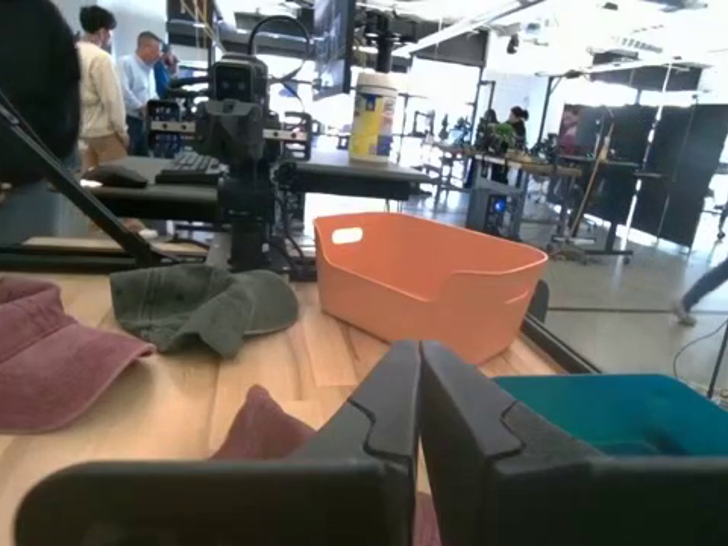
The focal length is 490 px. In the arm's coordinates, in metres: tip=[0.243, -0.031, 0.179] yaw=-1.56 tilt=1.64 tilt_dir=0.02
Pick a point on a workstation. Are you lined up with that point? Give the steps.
Workstation: at (167, 389)
Spot straight below the gripper: below the image
Gap right in the image ≈ -0.173 m
Gap up in the image ≈ 0.295 m
Image right, in the arm's axes = (cos(yaw), sin(yaw)) = (cos(-1.56), sin(-1.56)) = (0.011, -1.000)
Image up, in the arm's axes = (-sin(yaw), cos(yaw)) = (1.000, 0.011)
Move = gap right × image right + gap up × image up = -0.173 × (0.011, -1.000) + 0.295 × (1.000, 0.011) = (0.293, 0.176) m
Goal = tip + move = (0.243, -0.031) + (0.293, 0.176) = (0.536, 0.145) m
Length of the move = √(0.293² + 0.176²) = 0.342 m
Lined up (within 0.02 m)? 0.342 ≥ 0.02, so no
